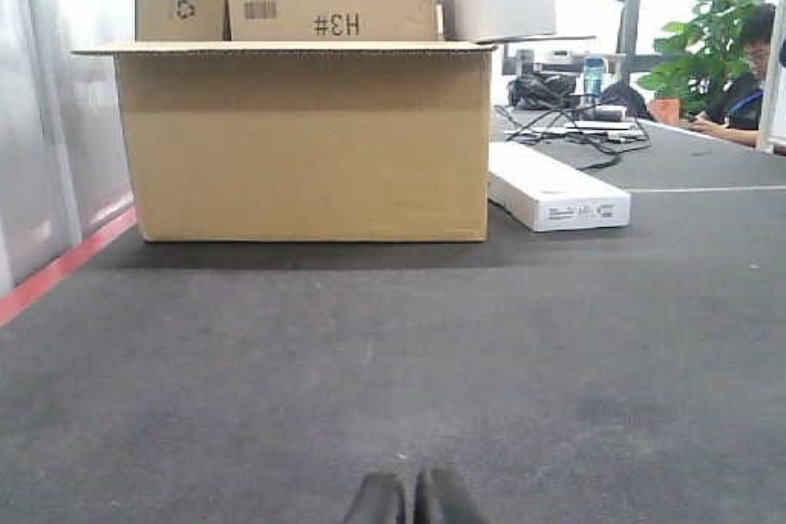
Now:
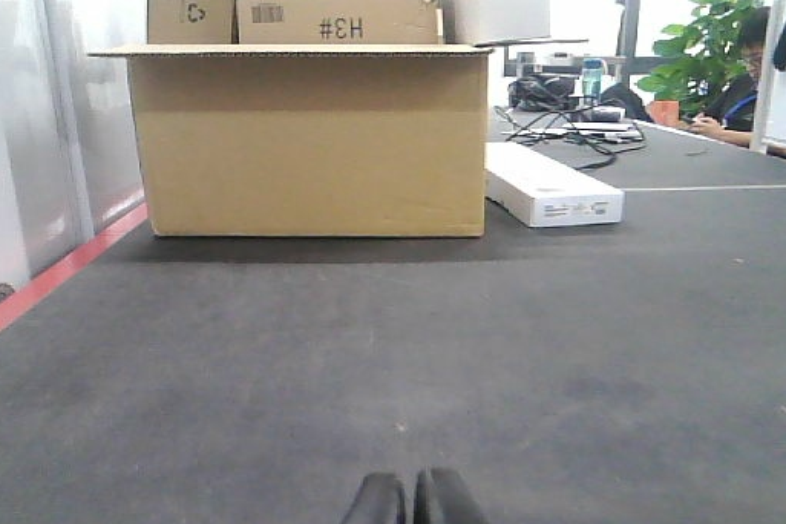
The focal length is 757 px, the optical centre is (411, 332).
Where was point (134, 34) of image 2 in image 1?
[121, 31]
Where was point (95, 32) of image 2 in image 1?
[83, 30]
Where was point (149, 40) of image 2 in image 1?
[137, 38]
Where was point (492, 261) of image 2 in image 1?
[496, 268]
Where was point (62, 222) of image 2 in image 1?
[48, 226]
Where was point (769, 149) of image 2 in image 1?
[776, 148]
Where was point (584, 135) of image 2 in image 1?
[586, 134]
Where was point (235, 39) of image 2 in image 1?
[226, 36]
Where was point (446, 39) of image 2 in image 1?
[446, 35]
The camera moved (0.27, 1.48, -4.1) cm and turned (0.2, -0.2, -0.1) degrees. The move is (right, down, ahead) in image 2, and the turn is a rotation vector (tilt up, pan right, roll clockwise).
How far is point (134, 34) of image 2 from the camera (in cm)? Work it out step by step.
Same point in image 1: (121, 31)
Lens distortion: small
Corrected for the turn = (121, 31) rotated by (-0.2, 0.2, 0.1) degrees = (125, 34)
Parallax in x = 125 - 134 = -9 px, too small to triangulate
Depth by eye ≈ 136.8 cm
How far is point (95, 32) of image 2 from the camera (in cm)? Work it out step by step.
Same point in image 1: (83, 30)
Lens distortion: small
Corrected for the turn = (83, 30) rotated by (-0.2, 0.2, 0.1) degrees = (87, 33)
Parallax in x = 87 - 95 = -8 px, too small to triangulate
Depth by eye ≈ 117.5 cm
